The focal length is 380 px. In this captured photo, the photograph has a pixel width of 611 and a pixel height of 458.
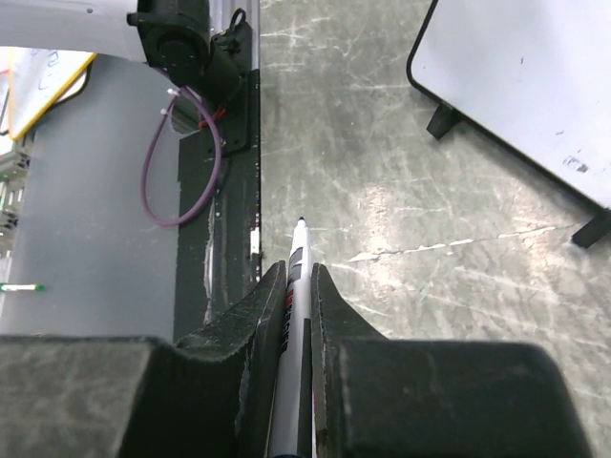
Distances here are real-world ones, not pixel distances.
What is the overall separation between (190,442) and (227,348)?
2.5cm

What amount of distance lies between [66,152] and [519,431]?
77.0cm

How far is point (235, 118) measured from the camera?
0.473 meters

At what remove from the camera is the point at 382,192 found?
1.213ft

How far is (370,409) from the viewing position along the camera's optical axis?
0.031 m

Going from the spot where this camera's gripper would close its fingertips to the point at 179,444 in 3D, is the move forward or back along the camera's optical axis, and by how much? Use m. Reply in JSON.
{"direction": "back", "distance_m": 0.106}

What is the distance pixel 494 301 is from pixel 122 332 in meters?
0.427

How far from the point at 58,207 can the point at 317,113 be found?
468mm

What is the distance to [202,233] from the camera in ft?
1.487

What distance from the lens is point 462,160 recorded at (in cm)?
34.3

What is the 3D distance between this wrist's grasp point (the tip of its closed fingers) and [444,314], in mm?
210

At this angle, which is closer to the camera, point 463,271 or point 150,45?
point 463,271

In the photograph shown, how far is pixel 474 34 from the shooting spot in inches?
12.05

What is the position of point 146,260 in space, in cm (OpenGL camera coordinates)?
(-21.5, -4.3, -48.4)

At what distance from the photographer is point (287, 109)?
0.453 metres

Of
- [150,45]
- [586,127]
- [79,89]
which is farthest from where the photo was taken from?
[79,89]

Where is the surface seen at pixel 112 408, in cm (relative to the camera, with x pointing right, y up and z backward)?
(-1.6, -1.5, -3.0)

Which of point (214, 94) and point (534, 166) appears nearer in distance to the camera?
point (534, 166)

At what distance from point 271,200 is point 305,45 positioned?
206mm

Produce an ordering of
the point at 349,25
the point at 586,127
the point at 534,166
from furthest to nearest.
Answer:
1. the point at 349,25
2. the point at 534,166
3. the point at 586,127

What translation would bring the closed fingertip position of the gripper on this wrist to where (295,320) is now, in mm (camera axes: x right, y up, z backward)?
(0, -12, 28)

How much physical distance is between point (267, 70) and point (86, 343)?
501 millimetres

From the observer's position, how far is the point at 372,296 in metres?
0.346

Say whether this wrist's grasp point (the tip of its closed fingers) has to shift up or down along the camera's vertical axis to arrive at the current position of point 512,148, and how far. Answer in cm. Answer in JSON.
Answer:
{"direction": "up", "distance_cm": 8.3}

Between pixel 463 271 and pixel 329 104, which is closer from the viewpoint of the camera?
pixel 463 271

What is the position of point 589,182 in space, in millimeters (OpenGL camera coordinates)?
(199, 32, -267)

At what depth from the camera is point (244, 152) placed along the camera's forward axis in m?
0.461
